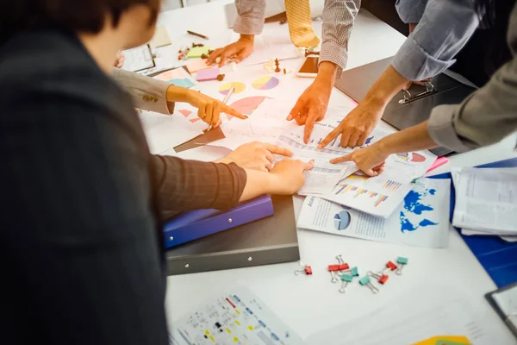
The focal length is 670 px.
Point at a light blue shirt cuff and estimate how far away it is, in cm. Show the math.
Location: (418, 62)
Opposite edges: (395, 56), (448, 67)
Apparent size = √((448 - 395)² + (67 - 56)²) = 54 px
Physical size ≈ 11.1 cm
Distance from the camera = focal length × physical size / apparent size = 670 × 11.1 / 54 = 137.7 cm
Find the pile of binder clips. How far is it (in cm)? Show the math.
Location: (354, 272)
Opposite edges: (295, 274), (401, 272)
Apparent size = √((401 - 295)² + (274 - 272)²) = 106 px
Physical size ≈ 18.0 cm
Distance from the camera = focal length × physical size / apparent size = 670 × 18.0 / 106 = 113.8 cm
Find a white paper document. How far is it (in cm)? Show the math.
Location: (393, 228)
Opposite edges: (296, 223), (448, 215)
Apparent size = √((448 - 296)² + (223 - 215)²) = 152 px
Physical size ≈ 27.4 cm
Distance from the camera = focal length × physical size / apparent size = 670 × 27.4 / 152 = 120.8 cm
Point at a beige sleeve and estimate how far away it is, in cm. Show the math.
Location: (145, 90)
Opposite edges: (114, 70), (173, 109)
Apparent size = √((173 - 114)² + (109 - 70)²) = 71 px
Physical size ≈ 16.3 cm
Distance from the camera = focal length × physical size / apparent size = 670 × 16.3 / 71 = 153.8 cm
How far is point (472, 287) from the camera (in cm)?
109.5
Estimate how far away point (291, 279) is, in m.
1.14
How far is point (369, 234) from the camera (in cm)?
118.9
